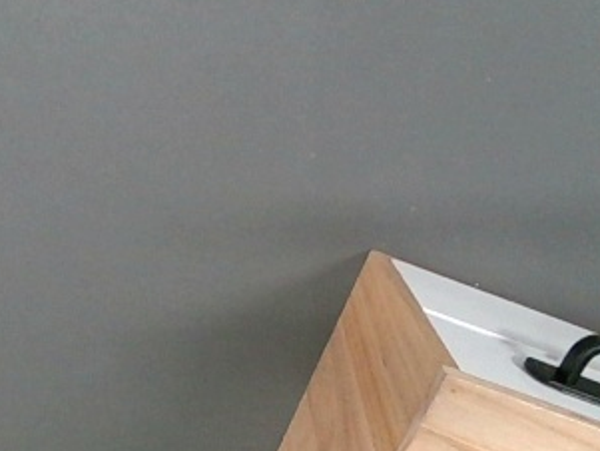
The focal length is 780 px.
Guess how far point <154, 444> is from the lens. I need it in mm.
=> 618 millimeters or so.
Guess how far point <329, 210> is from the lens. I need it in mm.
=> 579 millimeters or so.
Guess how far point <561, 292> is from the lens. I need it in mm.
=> 613 millimeters or so.
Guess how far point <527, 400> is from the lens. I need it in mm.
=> 398 millimeters or so.
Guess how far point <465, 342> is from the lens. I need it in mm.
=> 447 millimeters or so.
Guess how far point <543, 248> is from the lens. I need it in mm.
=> 602 millimeters or so.
